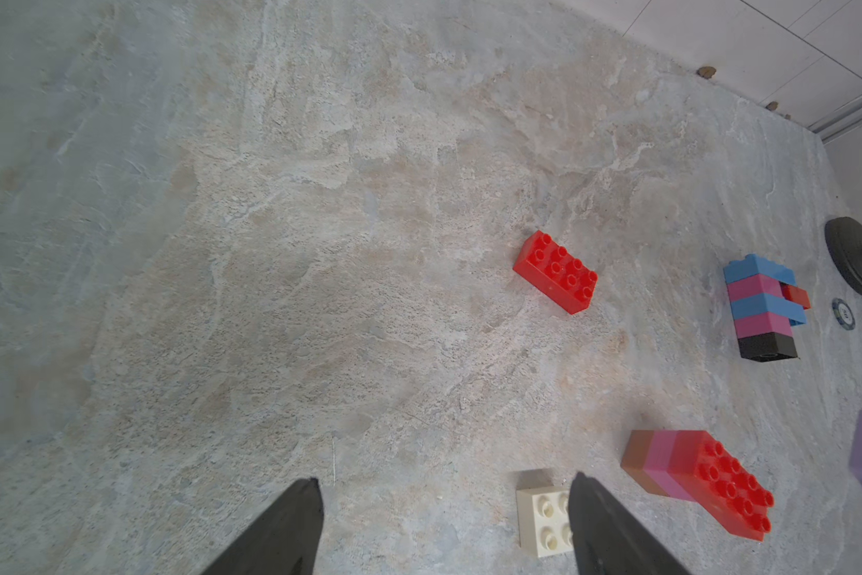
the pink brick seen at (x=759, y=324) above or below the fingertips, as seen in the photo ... above
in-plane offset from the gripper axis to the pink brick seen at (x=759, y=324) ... 30 cm to the right, 9 cm down
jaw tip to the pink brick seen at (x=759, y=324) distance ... 38 cm
